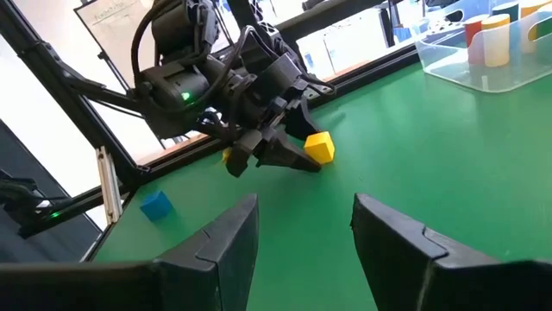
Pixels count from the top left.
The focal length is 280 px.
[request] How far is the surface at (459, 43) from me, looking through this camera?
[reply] Roughly 18 in
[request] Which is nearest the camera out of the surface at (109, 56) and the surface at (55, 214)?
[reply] The surface at (55, 214)
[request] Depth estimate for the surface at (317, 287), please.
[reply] Roughly 9 in
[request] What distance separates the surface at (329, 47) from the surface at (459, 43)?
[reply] Roughly 100 in
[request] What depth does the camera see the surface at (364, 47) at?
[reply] Roughly 109 in
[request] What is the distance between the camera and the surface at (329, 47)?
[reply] Roughly 111 in
